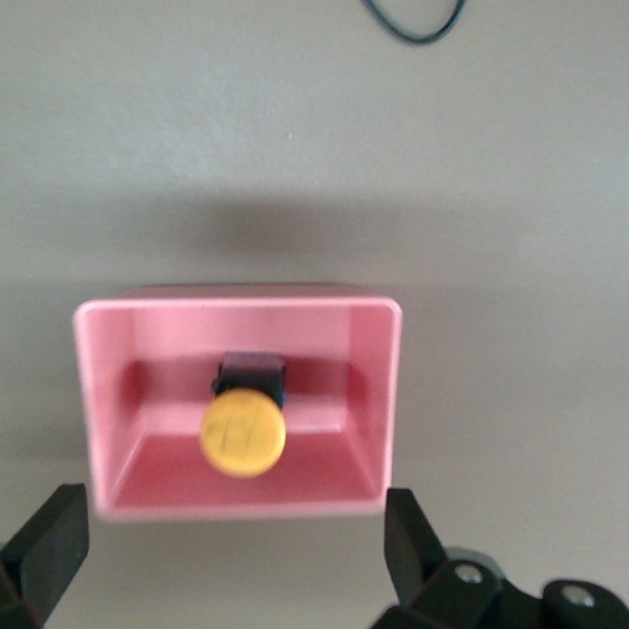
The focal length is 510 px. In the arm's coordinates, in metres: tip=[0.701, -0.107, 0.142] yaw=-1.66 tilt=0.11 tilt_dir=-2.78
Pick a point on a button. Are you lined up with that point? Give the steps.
Button: pixel (241, 435)
Where the gripper would land: (241, 421)
Gap right in the picture ≈ 0.001 m
Gap up in the picture ≈ -0.007 m
Picture right, in the arm's axes = (cos(yaw), sin(yaw)) = (cos(-1.66), sin(-1.66)) = (-0.089, -0.996)
Picture up, in the arm's axes = (-sin(yaw), cos(yaw)) = (0.996, -0.089)
Move = gap right · picture right + gap up · picture up = 0.001 · (-0.089, -0.996) + (-0.007) · (0.996, -0.089) = (-0.007, 0.000) m
Target = tip + move = (0.701, -0.107) + (-0.007, 0.000) = (0.694, -0.107) m
Length of the move = √((-0.007)² + 0.000²) = 0.007 m
Lined up (within 0.02 m)? 0.007 < 0.02, so yes
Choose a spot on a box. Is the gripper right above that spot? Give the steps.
Box: pixel (102, 393)
Where the gripper would land: (241, 421)
Gap right in the picture ≈ -0.066 m
Gap up in the picture ≈ 0.006 m
Picture right, in the arm's axes = (cos(yaw), sin(yaw)) = (cos(-1.66), sin(-1.66)) = (-0.089, -0.996)
Picture up, in the arm's axes = (-sin(yaw), cos(yaw)) = (0.996, -0.089)
Move = gap right · picture right + gap up · picture up = -0.066 · (-0.089, -0.996) + 0.006 · (0.996, -0.089) = (0.012, 0.065) m
Target = tip + move = (0.701, -0.107) + (0.012, 0.065) = (0.713, -0.042) m
Length of the move = √(0.012² + 0.065²) = 0.066 m
Lined up (within 0.02 m)? 0.066 ≥ 0.02, so no
